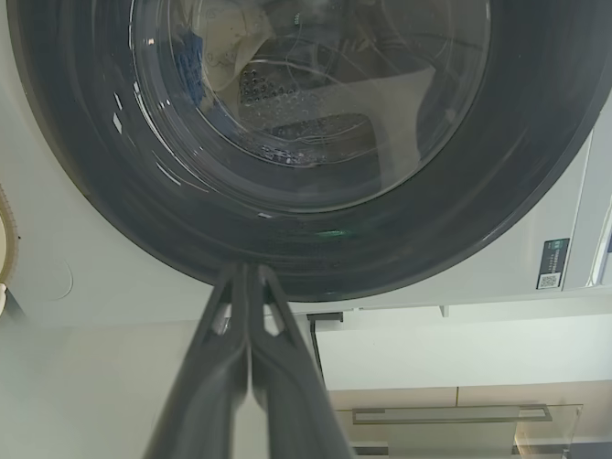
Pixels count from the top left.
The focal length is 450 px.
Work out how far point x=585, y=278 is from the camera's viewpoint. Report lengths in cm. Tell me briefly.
54.8 cm.
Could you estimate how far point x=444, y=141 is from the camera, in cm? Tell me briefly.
The depth is 41.7 cm.
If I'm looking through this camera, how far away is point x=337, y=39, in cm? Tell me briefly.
It's roughly 40.3 cm from the lens.
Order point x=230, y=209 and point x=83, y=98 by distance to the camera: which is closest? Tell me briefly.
Point x=83, y=98, it seems.
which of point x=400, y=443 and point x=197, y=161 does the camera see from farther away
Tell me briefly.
Looks like point x=400, y=443.
